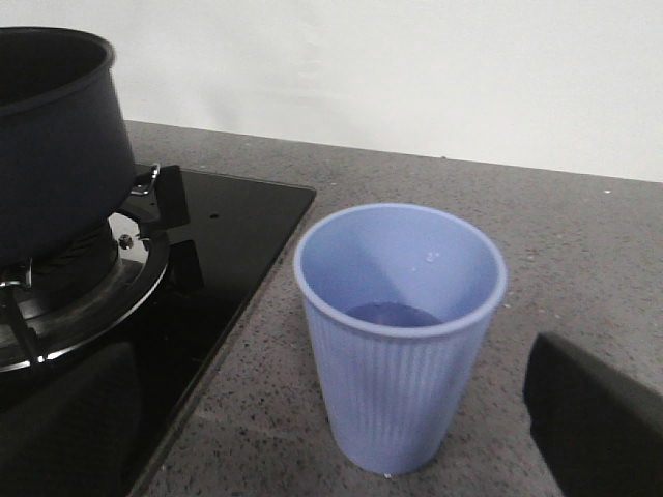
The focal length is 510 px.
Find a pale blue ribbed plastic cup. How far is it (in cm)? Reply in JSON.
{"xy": [408, 268], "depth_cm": 24.4}
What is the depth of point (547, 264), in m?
0.371
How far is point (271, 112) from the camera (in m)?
0.533
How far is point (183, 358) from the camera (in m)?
0.293
